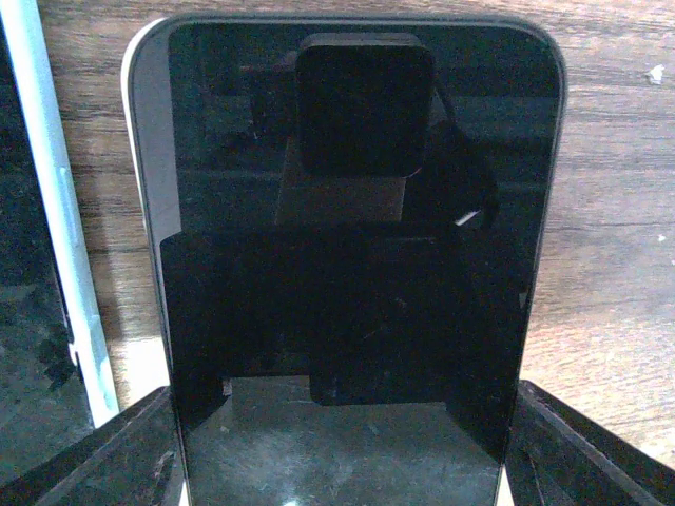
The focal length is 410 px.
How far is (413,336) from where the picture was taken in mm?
79

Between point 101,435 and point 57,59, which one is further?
point 57,59

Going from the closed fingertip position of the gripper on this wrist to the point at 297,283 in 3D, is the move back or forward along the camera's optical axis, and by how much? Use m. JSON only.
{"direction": "back", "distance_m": 0.020}

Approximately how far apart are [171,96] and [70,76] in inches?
1.73

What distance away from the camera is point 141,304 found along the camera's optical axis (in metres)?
0.111

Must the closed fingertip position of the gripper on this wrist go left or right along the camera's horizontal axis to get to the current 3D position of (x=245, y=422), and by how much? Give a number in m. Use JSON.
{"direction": "left", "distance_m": 0.020}

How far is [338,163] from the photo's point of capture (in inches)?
2.69

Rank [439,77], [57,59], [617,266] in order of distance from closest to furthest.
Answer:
[439,77], [57,59], [617,266]

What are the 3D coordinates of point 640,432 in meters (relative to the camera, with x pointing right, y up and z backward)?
(0.136, -0.080, -0.186)

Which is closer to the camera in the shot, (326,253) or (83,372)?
(326,253)

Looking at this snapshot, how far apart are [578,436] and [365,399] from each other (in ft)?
0.122

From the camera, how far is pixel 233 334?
78 mm

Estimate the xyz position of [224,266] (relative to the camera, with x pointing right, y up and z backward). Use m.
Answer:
(-0.021, -0.002, -0.074)

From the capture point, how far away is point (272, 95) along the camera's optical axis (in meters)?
0.065

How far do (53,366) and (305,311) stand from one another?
0.224ft

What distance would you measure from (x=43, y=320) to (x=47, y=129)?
0.043 meters

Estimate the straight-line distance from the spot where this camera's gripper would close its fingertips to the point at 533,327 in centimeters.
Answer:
8.7

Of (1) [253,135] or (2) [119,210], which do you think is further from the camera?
(2) [119,210]

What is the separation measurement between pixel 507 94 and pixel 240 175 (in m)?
0.046

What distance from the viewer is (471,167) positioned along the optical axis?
70 millimetres

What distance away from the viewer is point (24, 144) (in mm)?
82

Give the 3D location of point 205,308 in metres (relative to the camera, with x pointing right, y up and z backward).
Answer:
(-0.025, -0.010, -0.076)

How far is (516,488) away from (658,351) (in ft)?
0.419

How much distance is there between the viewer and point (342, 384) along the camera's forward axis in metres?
0.081

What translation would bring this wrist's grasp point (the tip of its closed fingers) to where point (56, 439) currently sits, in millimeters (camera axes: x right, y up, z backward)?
(-74, -12, -10)

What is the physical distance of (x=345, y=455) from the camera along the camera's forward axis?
0.087 m

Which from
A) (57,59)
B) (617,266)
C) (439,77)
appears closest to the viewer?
(439,77)
